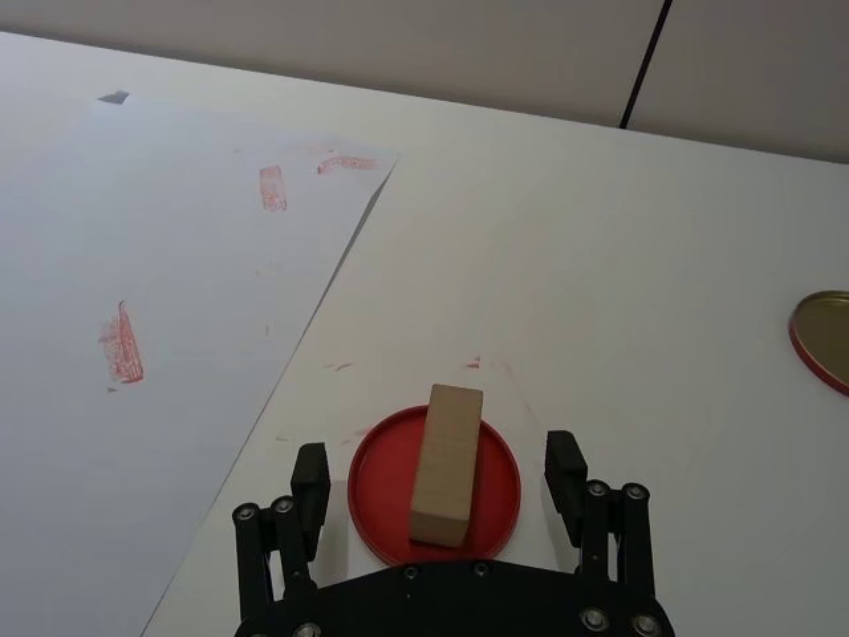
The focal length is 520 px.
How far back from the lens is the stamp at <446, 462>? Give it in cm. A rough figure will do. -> about 16 centimetres
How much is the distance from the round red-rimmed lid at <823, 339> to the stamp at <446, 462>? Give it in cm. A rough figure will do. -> about 20 centimetres
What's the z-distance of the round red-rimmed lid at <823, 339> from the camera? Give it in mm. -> about 246 millimetres
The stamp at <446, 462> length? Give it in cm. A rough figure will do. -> about 5 centimetres
